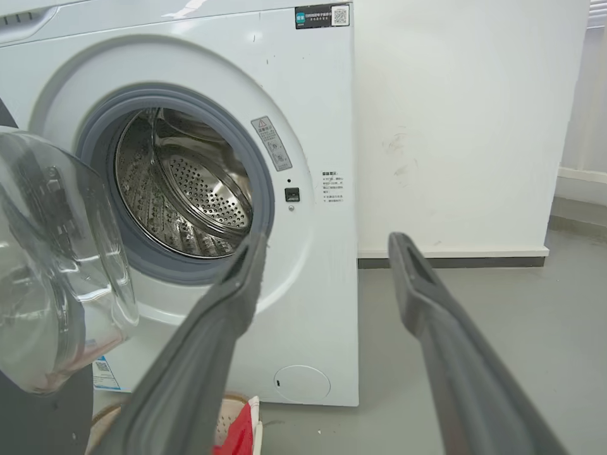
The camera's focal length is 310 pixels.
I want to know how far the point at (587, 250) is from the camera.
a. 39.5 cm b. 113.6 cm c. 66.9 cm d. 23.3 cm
b
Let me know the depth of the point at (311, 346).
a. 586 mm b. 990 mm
a
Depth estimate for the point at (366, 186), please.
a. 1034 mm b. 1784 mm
a
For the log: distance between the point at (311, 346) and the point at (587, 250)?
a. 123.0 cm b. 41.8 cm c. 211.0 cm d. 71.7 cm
a
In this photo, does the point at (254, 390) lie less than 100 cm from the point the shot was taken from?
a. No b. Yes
b
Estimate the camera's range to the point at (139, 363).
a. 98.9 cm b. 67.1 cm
b
